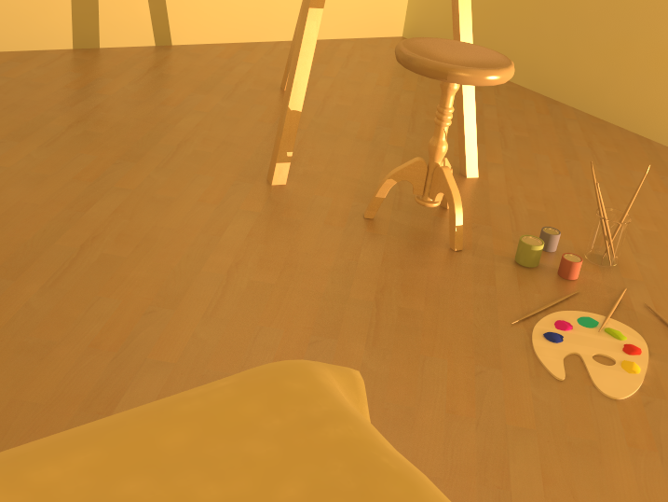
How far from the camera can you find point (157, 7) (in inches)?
154

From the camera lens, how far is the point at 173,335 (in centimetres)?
189

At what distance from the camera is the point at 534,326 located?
2.12 m

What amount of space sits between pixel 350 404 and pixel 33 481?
392mm

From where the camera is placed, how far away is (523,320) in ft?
7.02

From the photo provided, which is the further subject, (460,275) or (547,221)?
(547,221)

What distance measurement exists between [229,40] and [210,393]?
342cm

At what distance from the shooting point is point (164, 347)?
185 cm

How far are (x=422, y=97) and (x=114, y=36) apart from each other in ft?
4.78

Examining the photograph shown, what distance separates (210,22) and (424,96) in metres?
1.15

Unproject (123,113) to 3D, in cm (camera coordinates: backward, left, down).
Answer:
(-311, 78, -51)

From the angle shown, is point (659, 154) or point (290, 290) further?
point (659, 154)

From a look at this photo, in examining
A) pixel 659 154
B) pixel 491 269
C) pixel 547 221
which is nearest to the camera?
pixel 491 269

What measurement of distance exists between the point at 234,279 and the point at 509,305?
730 millimetres

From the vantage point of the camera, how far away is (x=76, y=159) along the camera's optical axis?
8.80 feet

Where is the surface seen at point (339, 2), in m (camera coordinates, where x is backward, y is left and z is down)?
(-4.51, -0.03, -1.37)

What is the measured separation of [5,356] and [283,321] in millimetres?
609

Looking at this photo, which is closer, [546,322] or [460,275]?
[546,322]

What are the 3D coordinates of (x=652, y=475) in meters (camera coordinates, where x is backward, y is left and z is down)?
(-1.66, -0.64, 0.45)

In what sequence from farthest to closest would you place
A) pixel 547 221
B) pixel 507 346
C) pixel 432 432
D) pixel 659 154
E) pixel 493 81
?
1. pixel 659 154
2. pixel 547 221
3. pixel 493 81
4. pixel 507 346
5. pixel 432 432

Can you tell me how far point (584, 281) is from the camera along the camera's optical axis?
2379 millimetres

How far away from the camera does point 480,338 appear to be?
2.04 meters

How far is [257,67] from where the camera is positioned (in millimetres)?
3893
